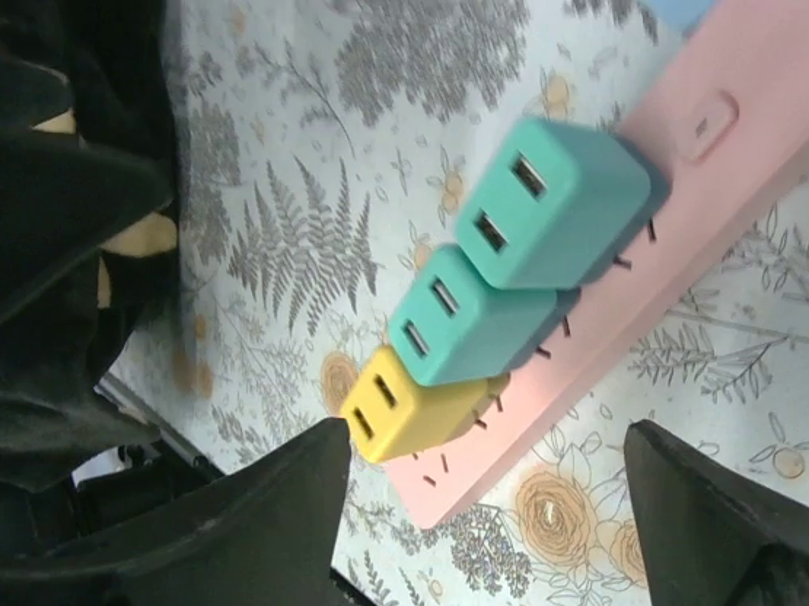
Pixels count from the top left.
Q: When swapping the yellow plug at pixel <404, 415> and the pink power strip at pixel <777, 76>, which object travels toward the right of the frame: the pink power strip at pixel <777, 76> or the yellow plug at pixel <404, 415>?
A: the yellow plug
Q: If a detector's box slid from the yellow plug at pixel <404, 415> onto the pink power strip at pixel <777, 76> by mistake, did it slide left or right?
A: right
